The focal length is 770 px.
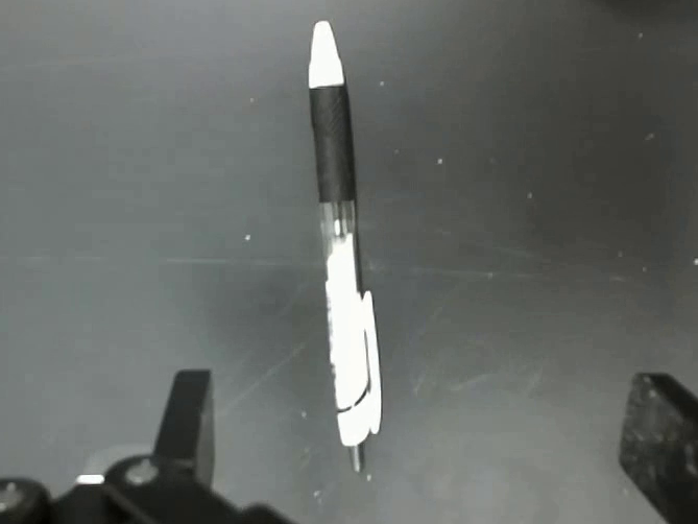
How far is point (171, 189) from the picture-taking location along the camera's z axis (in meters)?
0.25

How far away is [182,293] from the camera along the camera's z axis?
252 millimetres

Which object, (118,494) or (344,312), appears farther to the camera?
(344,312)

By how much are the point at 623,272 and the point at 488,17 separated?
8.7 centimetres

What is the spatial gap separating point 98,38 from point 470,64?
0.12m

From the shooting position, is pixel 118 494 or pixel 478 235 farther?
pixel 478 235

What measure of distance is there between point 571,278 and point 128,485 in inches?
6.73

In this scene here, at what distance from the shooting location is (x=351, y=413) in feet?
0.82

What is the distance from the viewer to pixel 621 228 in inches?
9.49

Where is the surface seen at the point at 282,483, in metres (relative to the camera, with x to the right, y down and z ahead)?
(-0.023, 0.075, 0.254)

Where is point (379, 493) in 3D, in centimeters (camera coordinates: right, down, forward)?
(1.0, 7.7, 25.2)

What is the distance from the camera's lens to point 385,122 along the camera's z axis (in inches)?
9.60

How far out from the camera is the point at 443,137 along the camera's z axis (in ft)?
0.80

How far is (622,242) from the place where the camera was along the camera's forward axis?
24.1cm

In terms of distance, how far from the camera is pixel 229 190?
249 millimetres

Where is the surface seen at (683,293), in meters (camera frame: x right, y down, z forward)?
(0.100, 0.010, 0.241)

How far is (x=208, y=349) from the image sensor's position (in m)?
0.25

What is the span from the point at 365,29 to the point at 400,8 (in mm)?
12

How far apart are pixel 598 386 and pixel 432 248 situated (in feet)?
0.22

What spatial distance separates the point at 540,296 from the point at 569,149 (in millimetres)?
45
